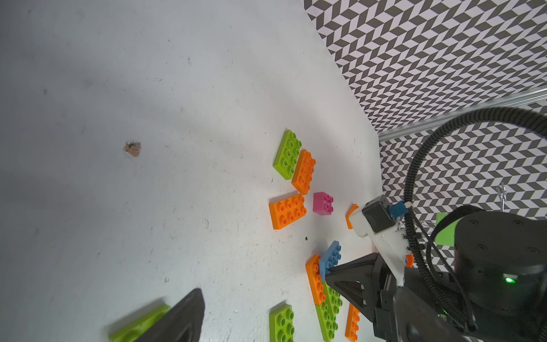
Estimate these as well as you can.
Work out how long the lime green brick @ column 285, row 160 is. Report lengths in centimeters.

6.7 centimeters

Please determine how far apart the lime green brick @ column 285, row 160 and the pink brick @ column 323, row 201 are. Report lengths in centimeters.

10.6 centimeters

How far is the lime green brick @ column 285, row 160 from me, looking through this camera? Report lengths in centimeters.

26.2 centimeters

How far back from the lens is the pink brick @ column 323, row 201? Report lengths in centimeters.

32.6 centimeters

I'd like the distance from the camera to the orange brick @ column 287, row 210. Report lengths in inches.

10.1 inches

